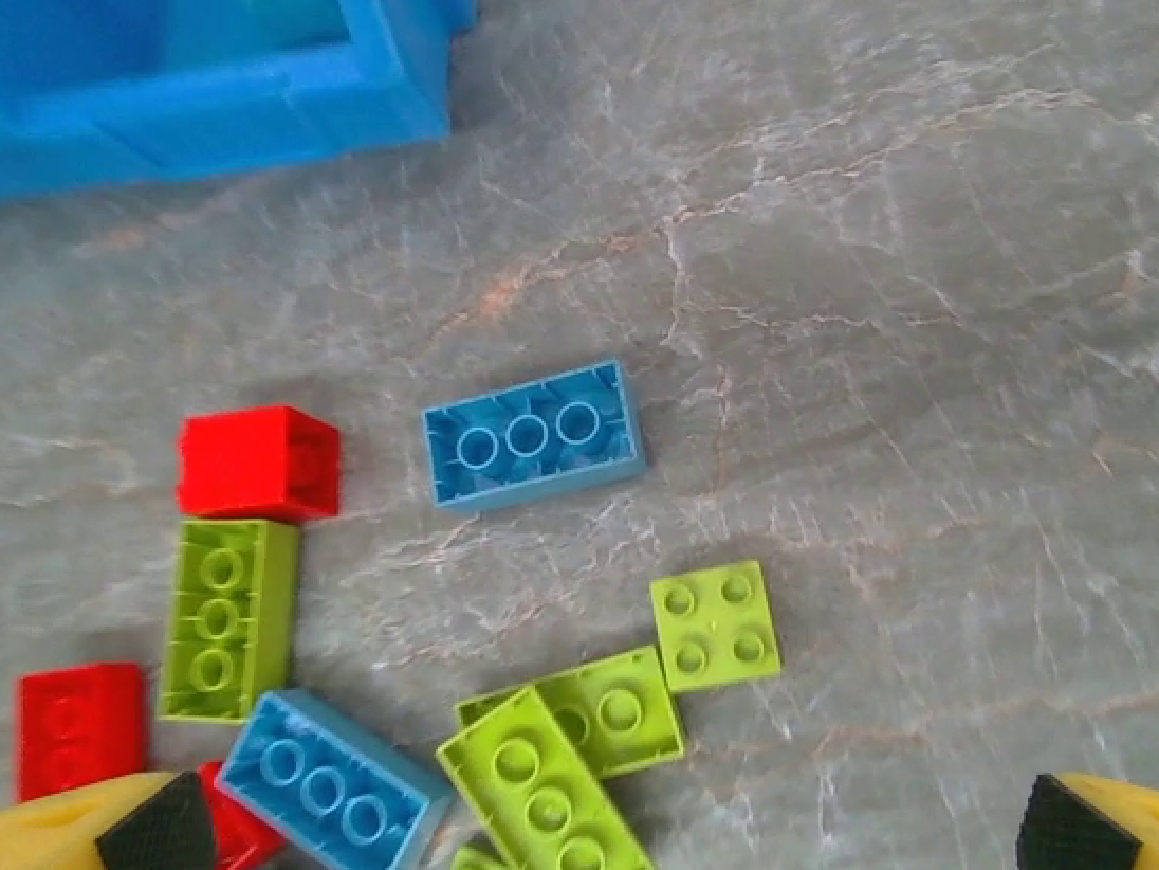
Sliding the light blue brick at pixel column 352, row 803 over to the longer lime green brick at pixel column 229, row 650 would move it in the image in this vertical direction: up.
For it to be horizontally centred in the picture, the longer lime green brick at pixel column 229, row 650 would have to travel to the right.
